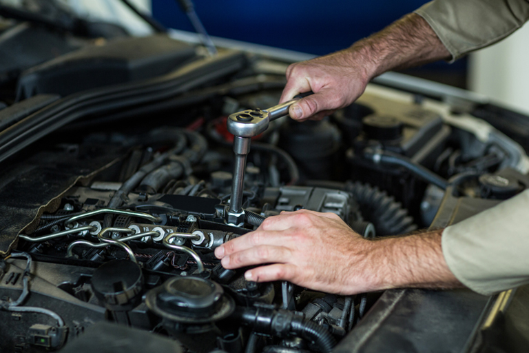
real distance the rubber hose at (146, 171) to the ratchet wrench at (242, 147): 21.2 centimeters
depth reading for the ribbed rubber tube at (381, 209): 106.9 centimeters
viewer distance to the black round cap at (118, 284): 70.4 centimeters
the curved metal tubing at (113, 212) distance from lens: 79.8 centimeters
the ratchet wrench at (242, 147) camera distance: 77.3 centimeters
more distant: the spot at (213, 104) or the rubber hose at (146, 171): The spot at (213, 104)
